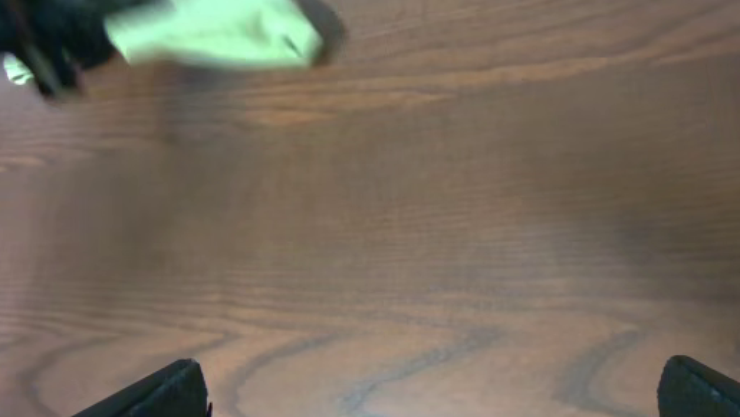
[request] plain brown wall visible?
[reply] no
